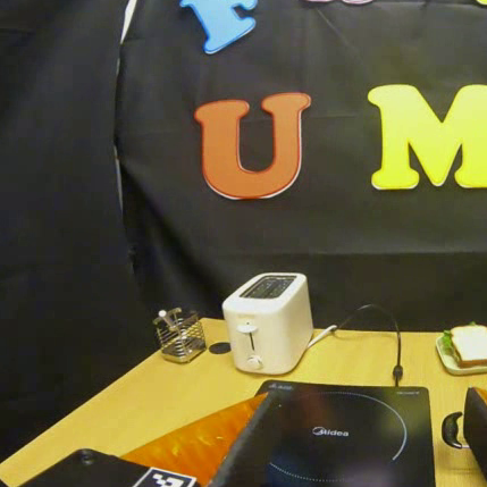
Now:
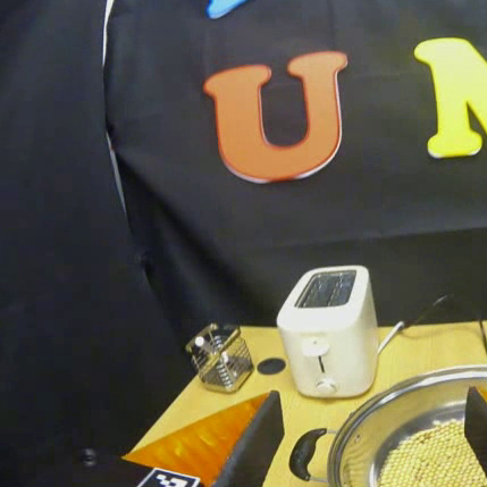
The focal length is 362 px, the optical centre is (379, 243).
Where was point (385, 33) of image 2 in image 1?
[346, 77]
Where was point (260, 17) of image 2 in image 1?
[245, 56]
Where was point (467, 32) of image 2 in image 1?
[417, 78]
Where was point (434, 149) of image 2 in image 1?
[376, 182]
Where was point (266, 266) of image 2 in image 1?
[231, 268]
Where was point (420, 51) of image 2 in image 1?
[373, 95]
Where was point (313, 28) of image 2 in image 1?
[287, 70]
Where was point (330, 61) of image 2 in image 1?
[297, 101]
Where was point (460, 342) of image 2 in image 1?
[379, 345]
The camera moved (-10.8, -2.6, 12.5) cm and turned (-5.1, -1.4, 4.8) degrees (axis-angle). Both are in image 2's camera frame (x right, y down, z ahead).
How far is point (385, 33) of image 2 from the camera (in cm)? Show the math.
In image 1: (346, 77)
Lens distortion: too large to triangulate
Estimated depth ≈ 60.8 cm
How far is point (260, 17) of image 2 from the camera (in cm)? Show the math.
In image 1: (245, 56)
Lens distortion: too large to triangulate
Estimated depth ≈ 59.5 cm
